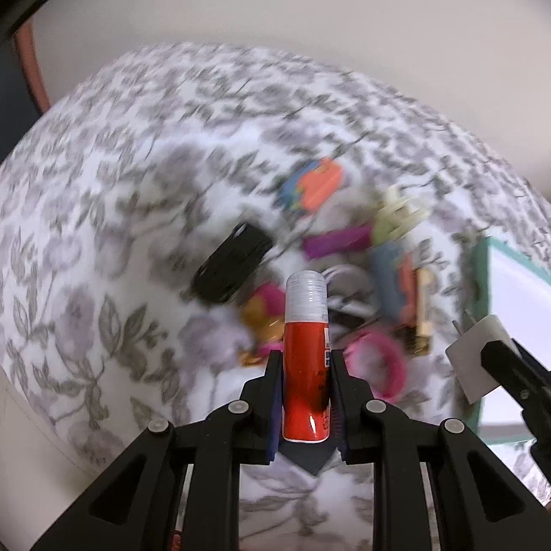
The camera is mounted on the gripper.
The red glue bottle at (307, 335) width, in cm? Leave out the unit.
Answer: 1.9
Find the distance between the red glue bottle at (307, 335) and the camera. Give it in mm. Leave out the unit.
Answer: 106
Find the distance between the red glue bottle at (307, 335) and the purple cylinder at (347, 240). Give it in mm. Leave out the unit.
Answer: 149
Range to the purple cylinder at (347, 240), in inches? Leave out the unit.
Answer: 9.2
